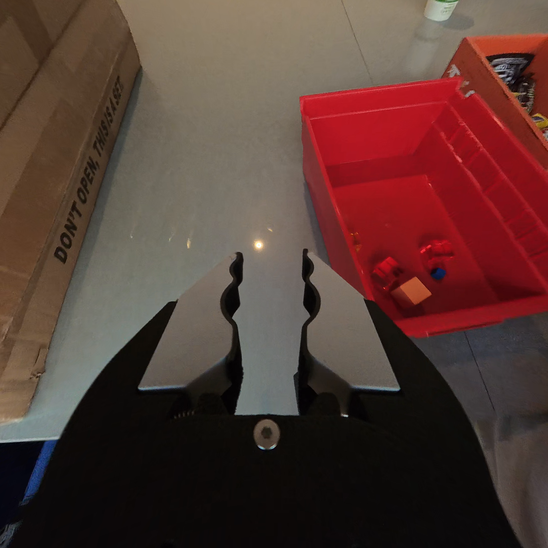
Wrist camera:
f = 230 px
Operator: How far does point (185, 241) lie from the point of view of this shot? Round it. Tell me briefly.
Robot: From the viewpoint of this photo, point (185, 241) is 13 inches away.
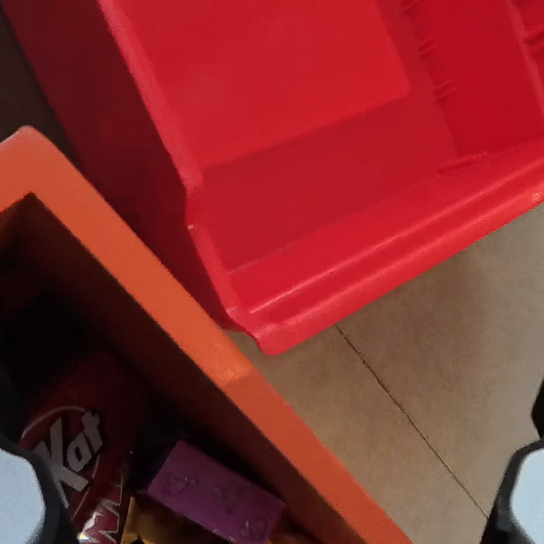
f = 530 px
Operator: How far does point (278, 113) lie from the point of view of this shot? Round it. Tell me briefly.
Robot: From the viewpoint of this photo, point (278, 113) is 9 inches away.
